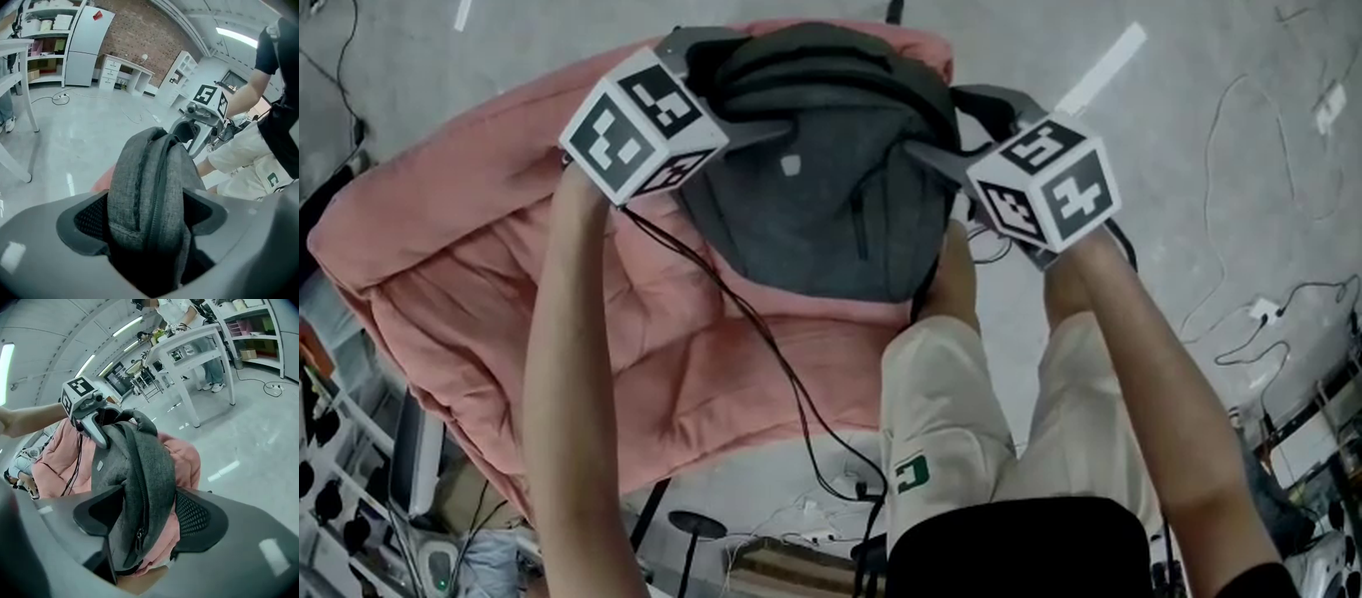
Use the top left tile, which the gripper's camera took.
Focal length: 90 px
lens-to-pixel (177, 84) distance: 2.8 meters
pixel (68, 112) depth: 0.8 meters
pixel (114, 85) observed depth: 1.9 meters
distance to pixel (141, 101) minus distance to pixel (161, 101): -0.7 meters
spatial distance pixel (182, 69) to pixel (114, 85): 2.3 meters
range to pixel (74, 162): 0.6 meters
